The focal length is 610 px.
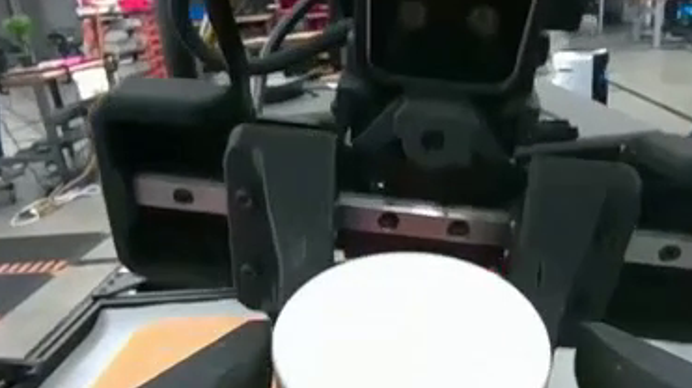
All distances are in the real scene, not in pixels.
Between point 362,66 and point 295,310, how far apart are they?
0.088 m

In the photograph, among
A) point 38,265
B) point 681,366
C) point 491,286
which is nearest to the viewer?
point 681,366

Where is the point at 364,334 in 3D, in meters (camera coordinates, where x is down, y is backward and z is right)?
(0.023, -0.097, 0.003)

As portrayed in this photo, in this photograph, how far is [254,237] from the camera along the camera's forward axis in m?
0.164

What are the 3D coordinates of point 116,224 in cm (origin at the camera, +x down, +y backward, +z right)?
(0.9, -18.3, -6.8)

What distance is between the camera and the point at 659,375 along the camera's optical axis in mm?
78

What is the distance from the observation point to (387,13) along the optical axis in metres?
0.162

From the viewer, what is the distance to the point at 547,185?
0.145m

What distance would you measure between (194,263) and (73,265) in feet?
10.373

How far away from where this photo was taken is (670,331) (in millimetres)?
178

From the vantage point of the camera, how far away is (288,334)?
98 millimetres

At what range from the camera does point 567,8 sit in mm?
158

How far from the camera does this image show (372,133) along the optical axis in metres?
0.171

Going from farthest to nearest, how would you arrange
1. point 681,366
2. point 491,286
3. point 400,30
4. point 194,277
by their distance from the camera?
point 194,277 → point 400,30 → point 491,286 → point 681,366

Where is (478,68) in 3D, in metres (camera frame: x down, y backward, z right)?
(-0.034, -0.166, 0.036)

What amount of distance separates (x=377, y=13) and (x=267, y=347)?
98mm

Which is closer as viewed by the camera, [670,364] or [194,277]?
[670,364]

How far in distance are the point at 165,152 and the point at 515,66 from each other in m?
0.103

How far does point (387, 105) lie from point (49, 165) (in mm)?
4678

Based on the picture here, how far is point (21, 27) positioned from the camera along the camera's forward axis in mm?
4635

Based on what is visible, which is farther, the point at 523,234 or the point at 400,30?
the point at 400,30

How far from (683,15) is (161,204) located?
19.523 feet

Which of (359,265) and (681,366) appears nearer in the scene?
(681,366)
